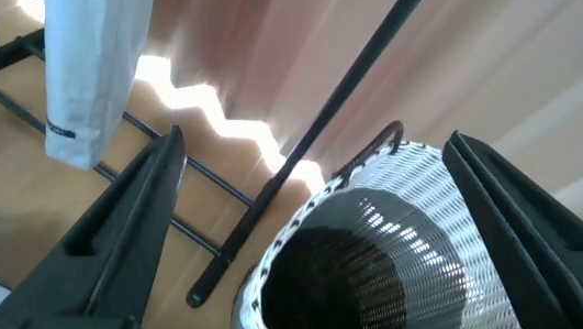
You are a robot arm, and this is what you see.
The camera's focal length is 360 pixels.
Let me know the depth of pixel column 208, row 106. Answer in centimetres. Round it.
101 centimetres or so.
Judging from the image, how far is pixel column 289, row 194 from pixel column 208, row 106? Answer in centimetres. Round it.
approx 34 centimetres
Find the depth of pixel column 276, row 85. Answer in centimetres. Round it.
96 centimetres from the camera.
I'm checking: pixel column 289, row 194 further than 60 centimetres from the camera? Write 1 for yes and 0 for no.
1
